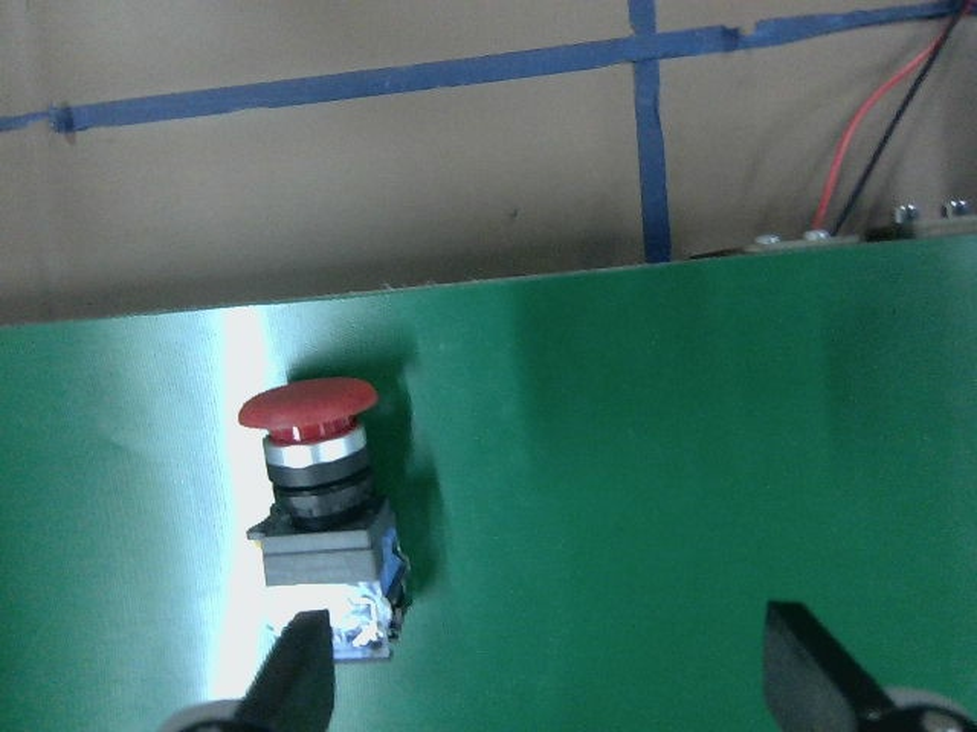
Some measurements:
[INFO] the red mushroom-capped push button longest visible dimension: 3.9cm
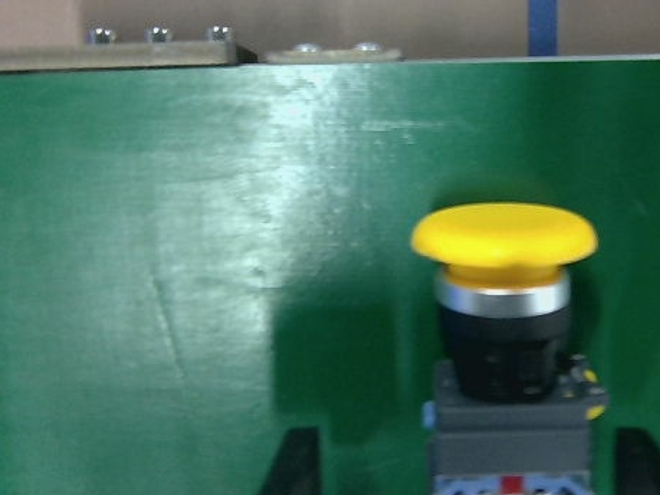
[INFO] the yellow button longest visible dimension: 4.4cm
